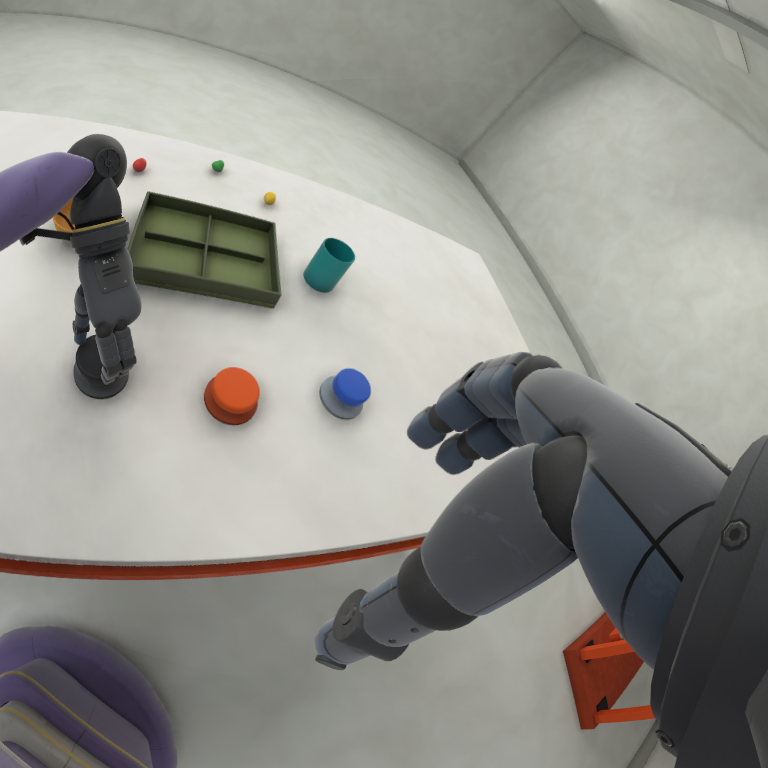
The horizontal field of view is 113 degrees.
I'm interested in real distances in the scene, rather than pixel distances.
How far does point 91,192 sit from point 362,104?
587.0 cm

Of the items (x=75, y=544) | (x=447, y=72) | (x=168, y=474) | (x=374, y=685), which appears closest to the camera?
(x=75, y=544)

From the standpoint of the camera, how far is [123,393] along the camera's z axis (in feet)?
1.336

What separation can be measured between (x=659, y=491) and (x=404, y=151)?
204.76 inches

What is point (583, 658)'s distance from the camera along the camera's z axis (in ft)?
4.935

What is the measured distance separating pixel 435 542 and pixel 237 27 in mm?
5751

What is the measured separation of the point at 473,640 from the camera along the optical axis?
1.367 meters

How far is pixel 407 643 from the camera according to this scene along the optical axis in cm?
8.8

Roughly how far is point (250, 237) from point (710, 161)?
15.609ft

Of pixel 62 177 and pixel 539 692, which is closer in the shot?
pixel 62 177

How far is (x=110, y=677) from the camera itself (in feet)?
1.784

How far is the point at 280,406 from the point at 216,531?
0.203m

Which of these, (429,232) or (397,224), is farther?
(429,232)

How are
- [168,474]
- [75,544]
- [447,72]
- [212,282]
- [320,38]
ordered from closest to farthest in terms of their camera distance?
[75,544] < [168,474] < [212,282] < [320,38] < [447,72]

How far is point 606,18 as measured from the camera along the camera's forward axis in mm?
2751

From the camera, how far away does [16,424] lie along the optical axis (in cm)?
30.0

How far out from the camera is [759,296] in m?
2.368

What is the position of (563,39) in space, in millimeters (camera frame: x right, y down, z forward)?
(2772, -5321, 3864)

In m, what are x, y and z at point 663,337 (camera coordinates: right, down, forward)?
(2.838, -0.472, 3.225)

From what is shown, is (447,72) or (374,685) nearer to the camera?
(374,685)

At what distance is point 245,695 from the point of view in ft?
2.733

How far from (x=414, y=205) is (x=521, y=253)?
196.1cm

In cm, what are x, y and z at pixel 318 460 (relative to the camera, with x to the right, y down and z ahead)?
(-9.1, 10.7, 53.1)
